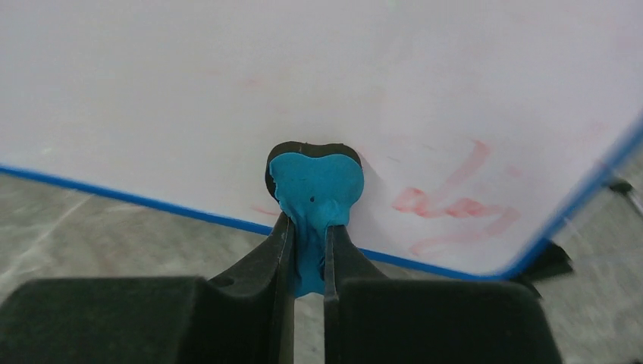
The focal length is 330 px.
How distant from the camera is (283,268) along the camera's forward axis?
88mm

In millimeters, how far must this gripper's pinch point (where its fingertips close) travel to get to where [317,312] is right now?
157

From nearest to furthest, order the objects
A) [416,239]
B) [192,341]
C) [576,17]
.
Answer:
[192,341] → [576,17] → [416,239]

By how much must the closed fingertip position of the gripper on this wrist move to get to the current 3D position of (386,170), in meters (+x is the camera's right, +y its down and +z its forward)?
(0.032, -0.023, -0.005)

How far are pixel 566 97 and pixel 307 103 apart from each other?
99mm

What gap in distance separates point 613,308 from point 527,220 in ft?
0.846

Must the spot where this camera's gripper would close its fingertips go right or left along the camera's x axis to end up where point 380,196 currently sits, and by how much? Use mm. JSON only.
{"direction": "right", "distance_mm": 30}

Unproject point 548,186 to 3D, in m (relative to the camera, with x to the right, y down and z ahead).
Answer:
(0.099, 0.003, 0.146)

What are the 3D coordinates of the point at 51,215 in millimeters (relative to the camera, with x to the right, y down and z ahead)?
(-215, 27, 253)

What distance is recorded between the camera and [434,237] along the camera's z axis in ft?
0.544

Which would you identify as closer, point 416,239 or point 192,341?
point 192,341

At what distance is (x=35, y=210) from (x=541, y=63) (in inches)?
13.32

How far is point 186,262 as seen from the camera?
0.868ft

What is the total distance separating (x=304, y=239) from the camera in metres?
0.125

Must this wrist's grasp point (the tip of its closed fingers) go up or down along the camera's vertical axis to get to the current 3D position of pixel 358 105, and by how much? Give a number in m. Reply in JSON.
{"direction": "up", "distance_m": 0.048}

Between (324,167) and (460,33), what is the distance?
2.66 inches

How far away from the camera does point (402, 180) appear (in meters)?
0.147

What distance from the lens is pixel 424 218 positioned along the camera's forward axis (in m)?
0.159

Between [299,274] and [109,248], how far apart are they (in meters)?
0.213

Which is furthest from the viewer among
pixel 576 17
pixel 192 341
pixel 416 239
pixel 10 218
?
pixel 10 218

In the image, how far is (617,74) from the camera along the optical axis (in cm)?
11.9

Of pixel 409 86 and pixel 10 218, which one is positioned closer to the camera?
pixel 409 86

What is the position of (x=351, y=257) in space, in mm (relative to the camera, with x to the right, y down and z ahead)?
(7, 22, 95)

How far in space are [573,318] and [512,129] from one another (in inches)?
10.98

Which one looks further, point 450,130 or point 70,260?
point 70,260

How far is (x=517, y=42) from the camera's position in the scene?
115mm

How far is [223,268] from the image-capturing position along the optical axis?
268 millimetres
